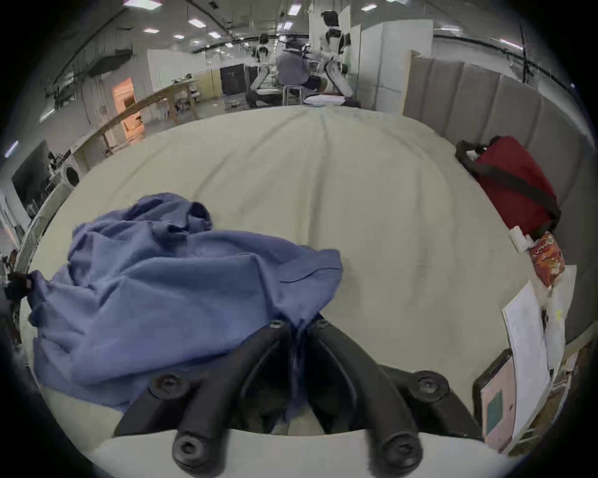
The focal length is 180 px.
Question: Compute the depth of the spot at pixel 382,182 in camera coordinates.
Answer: ~22 centimeters

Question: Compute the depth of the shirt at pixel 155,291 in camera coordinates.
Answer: ~9 centimeters

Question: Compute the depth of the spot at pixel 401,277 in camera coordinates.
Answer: ~14 centimeters

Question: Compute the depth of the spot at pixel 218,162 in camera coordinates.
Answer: ~27 centimeters

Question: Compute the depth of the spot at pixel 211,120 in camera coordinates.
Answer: ~55 centimeters

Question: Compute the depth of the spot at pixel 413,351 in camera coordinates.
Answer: ~10 centimeters

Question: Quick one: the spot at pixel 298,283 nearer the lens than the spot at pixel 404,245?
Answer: yes

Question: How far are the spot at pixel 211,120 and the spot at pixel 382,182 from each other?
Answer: ~70 centimeters

